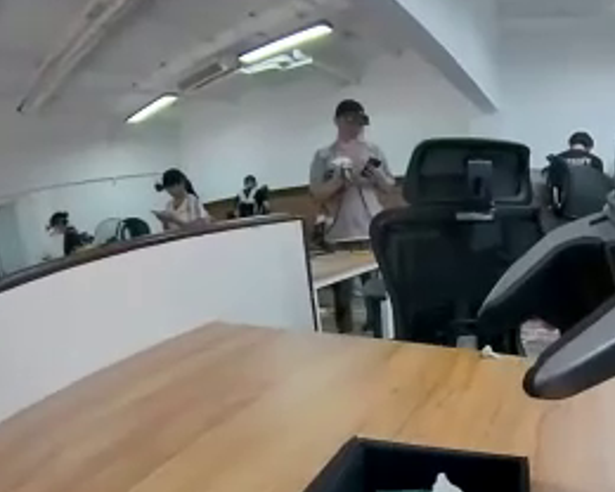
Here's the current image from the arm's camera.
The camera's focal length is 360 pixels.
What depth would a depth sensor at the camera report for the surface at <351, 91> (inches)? About 194.1 in
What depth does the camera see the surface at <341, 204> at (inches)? About 99.0 in
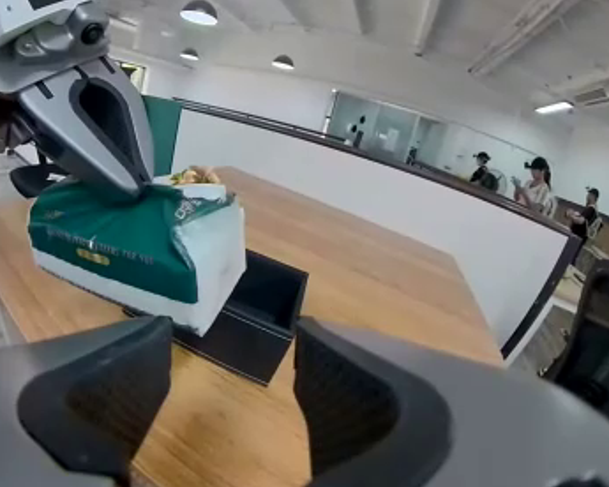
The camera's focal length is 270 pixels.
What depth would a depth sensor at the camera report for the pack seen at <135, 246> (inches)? About 5.2 in
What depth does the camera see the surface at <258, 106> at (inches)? About 231.4 in
